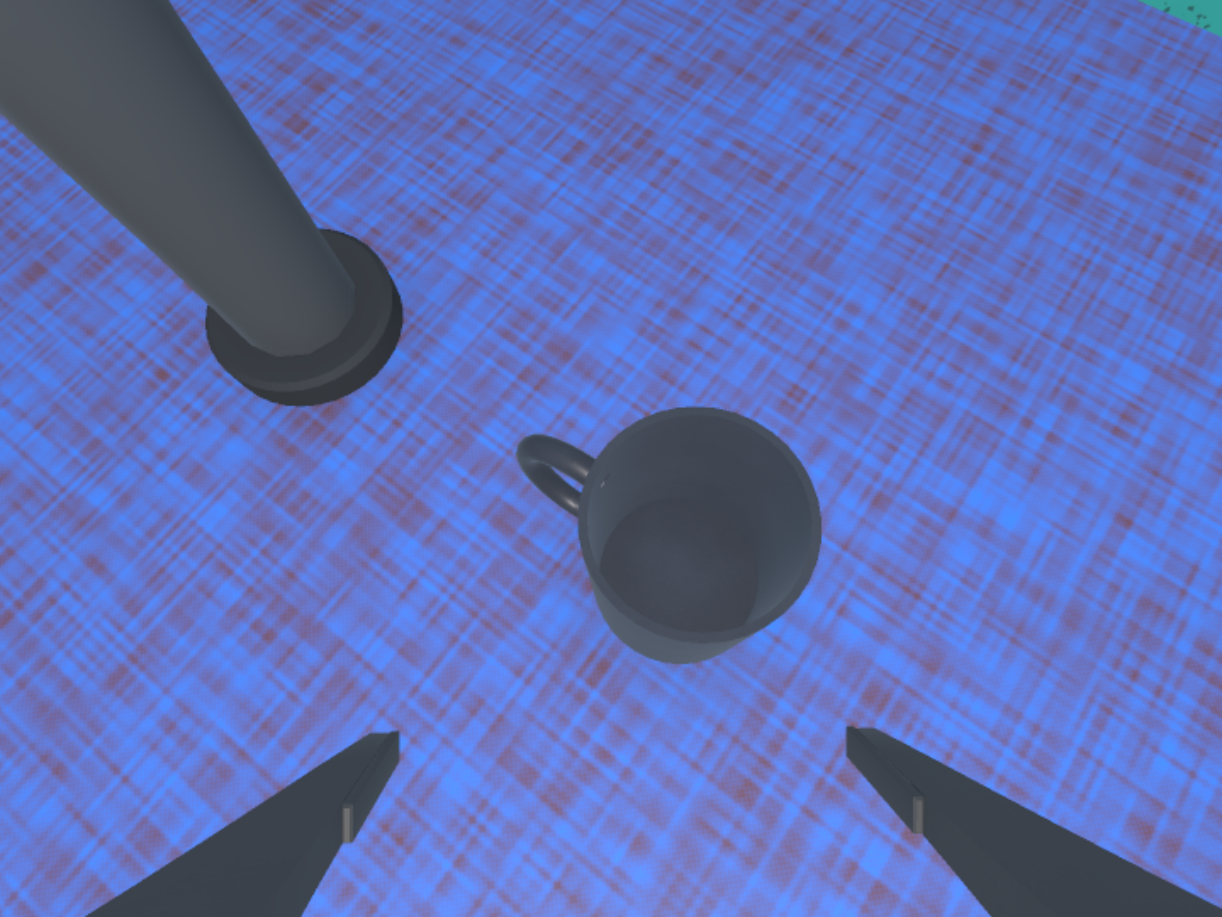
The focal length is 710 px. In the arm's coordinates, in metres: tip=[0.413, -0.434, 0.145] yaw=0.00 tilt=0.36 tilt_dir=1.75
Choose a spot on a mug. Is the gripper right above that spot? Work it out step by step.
Mug: pixel (686, 527)
Where the gripper would land: (627, 726)
Gap right in the picture ≈ 0.028 m
Gap up in the picture ≈ 0.082 m
Picture right, in the arm's axes = (cos(yaw), sin(yaw)) = (cos(0.00), sin(0.00)) = (1.000, 0.000)
Picture up, in the arm's axes = (-sin(yaw), cos(yaw)) = (0.000, 1.000)
Move = gap right × picture right + gap up × picture up = 0.028 × (1.000, 0.000) + 0.082 × (0.000, 1.000) = (0.028, 0.082) m
Target = tip + move = (0.413, -0.434) + (0.028, 0.082) = (0.441, -0.352) m
Length of the move = √(0.028² + 0.082²) = 0.087 m
Lined up (within 0.02 m)? 0.087 ≥ 0.02, so no
